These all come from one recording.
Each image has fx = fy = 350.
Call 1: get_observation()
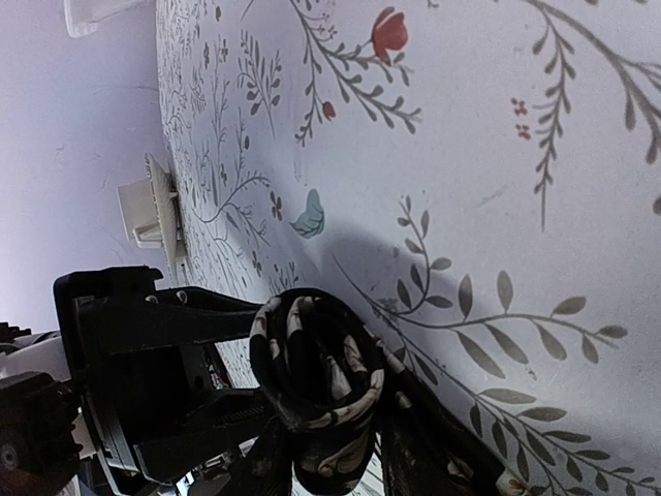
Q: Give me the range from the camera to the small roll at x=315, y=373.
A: 94 millimetres, roughly.
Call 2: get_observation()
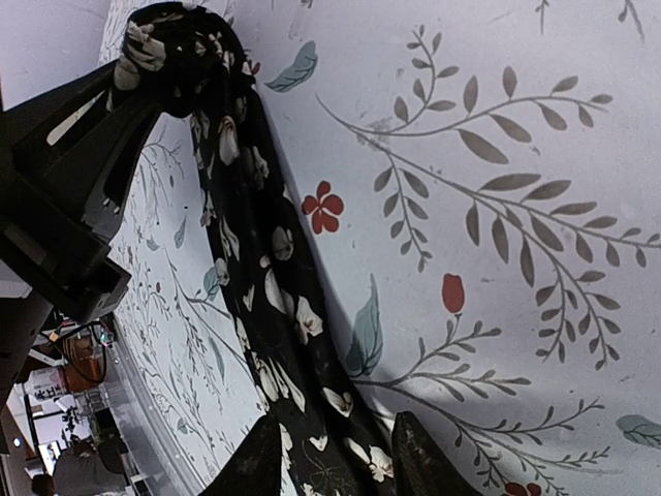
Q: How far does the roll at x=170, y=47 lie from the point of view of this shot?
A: The roll at x=170, y=47 sits about 114 millimetres away.
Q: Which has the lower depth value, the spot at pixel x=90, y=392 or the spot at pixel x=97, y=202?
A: Closer: the spot at pixel x=97, y=202
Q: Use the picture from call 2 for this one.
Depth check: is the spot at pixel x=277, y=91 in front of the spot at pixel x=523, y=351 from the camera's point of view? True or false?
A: False.
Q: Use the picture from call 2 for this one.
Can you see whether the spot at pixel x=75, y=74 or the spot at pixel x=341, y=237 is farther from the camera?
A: The spot at pixel x=75, y=74.
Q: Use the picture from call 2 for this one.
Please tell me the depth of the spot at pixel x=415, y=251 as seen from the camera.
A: About 87 millimetres from the camera.
